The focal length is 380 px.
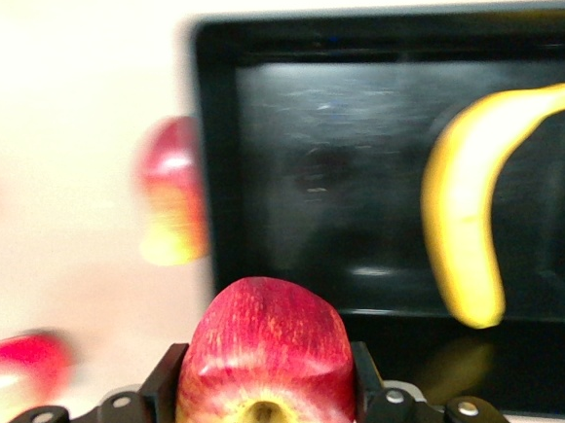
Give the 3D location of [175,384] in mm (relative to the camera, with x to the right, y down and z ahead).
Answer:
(-39, 63, 137)

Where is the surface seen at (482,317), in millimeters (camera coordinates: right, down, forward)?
(155, 82, 284)

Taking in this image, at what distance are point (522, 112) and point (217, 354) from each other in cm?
24.3

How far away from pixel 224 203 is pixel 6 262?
27.2cm

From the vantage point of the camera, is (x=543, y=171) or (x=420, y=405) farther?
(x=543, y=171)

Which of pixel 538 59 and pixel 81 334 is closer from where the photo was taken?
pixel 538 59

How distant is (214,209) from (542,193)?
0.249 meters

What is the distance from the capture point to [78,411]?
435 millimetres

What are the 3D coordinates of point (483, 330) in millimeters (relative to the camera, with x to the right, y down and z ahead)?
(168, 99, 308)

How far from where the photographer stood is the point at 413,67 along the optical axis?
27.1 centimetres

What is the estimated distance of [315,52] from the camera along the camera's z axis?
0.276m

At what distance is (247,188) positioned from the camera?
0.311 meters

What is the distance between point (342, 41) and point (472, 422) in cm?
22.3

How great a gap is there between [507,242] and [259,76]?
23.9 centimetres

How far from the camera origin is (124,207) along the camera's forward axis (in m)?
0.343

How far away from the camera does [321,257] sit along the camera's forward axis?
329mm

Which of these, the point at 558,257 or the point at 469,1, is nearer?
the point at 469,1

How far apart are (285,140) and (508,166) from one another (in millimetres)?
173

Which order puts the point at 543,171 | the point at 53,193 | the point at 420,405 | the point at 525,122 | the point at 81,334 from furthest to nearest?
the point at 81,334, the point at 53,193, the point at 543,171, the point at 525,122, the point at 420,405

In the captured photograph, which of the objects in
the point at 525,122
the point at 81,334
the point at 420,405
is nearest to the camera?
the point at 420,405

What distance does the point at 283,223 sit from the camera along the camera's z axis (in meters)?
0.324

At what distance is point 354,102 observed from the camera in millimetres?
285

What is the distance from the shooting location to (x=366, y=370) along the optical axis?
0.419 feet
